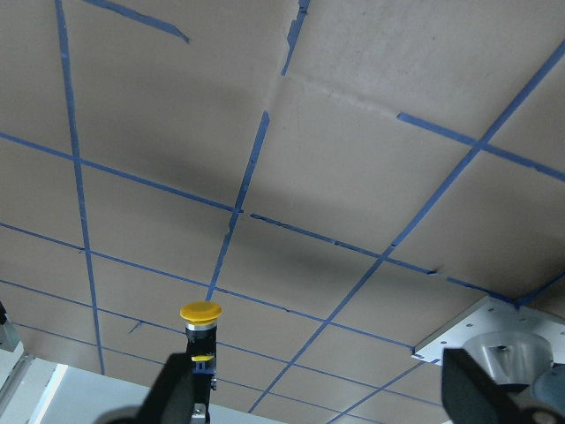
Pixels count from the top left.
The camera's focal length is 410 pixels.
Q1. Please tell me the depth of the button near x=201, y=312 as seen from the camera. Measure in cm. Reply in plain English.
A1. From the viewpoint of this photo, the button near x=201, y=312 is 48.1 cm away.

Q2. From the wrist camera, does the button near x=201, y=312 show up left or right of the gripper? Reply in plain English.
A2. To center on the button near x=201, y=312, the arm must translate left.

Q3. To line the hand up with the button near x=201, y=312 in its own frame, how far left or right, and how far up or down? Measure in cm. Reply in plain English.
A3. Aligning the claw with the button near x=201, y=312 in the gripper's own frame takes 11.0 cm to the left and 9.5 cm down.

